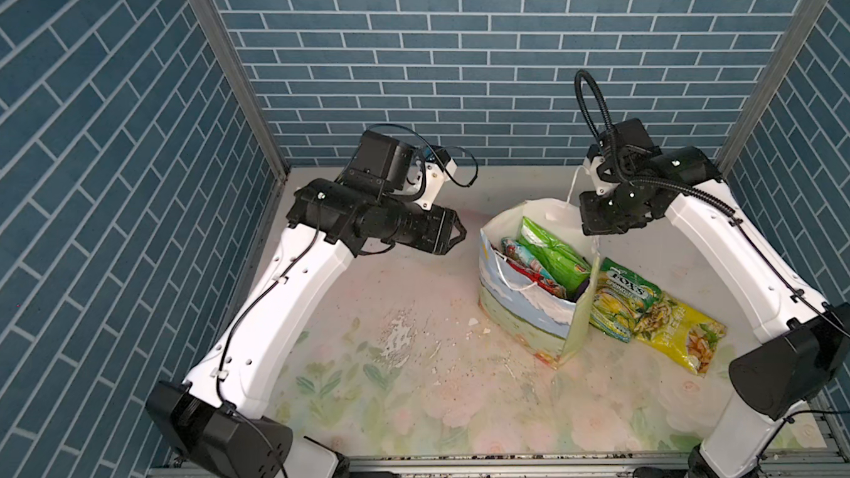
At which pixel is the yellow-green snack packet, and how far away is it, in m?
(668, 325), 0.913 m
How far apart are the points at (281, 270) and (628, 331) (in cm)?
70.1
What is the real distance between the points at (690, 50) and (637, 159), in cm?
54.7
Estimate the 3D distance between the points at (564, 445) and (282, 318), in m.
0.586
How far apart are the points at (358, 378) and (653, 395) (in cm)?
55.9
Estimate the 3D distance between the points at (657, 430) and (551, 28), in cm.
80.4
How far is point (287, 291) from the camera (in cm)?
44.6
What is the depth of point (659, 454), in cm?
82.4
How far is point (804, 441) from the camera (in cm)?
81.8
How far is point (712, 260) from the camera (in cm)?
53.0
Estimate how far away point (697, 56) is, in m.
1.020
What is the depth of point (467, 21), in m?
0.949
